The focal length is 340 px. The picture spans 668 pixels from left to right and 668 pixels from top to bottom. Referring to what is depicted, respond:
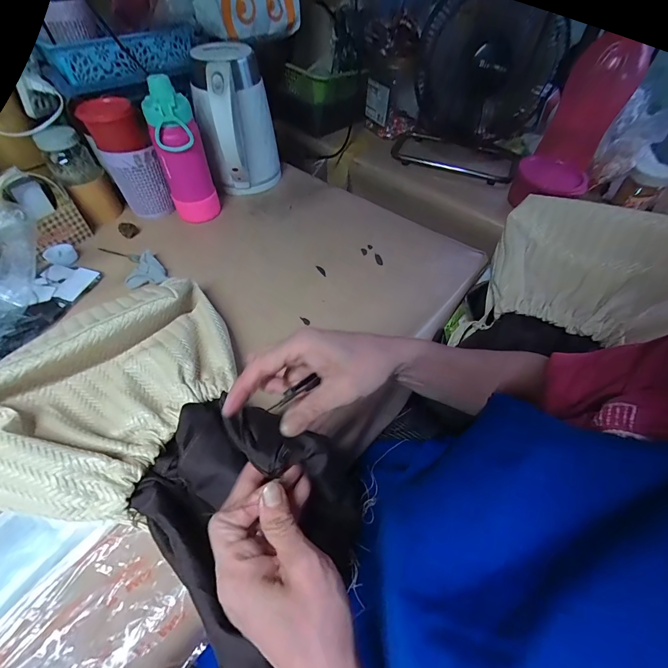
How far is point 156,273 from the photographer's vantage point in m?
0.515

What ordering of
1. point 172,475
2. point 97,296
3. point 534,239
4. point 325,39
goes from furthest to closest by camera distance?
point 325,39
point 534,239
point 97,296
point 172,475

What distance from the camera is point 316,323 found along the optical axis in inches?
20.12

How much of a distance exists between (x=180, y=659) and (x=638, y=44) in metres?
1.125

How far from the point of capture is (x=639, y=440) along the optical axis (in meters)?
0.191

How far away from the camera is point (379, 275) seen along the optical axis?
1.809 feet

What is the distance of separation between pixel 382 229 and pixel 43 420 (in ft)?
1.773

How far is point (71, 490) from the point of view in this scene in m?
0.281

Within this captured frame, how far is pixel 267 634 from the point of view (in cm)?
18.3

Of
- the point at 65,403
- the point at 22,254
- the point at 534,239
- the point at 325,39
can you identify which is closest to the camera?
the point at 65,403

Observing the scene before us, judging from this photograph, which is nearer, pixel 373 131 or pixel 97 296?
pixel 97 296

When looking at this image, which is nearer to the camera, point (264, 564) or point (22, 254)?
point (264, 564)

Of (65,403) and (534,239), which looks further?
(534,239)

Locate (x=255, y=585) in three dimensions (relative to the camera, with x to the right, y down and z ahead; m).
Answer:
(-0.044, 0.142, 0.191)

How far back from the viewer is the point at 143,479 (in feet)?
0.988

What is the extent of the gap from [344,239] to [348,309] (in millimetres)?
142

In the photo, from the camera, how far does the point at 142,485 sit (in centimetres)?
30.0

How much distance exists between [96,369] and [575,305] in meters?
0.639

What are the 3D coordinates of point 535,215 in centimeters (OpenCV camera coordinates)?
(33.2, -19.5, 55.6)

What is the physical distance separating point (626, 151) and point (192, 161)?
0.955 meters

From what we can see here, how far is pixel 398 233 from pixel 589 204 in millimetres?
287

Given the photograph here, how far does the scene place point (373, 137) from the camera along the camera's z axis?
2.910ft

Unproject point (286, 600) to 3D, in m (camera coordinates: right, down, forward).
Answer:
(-0.026, 0.147, 0.186)
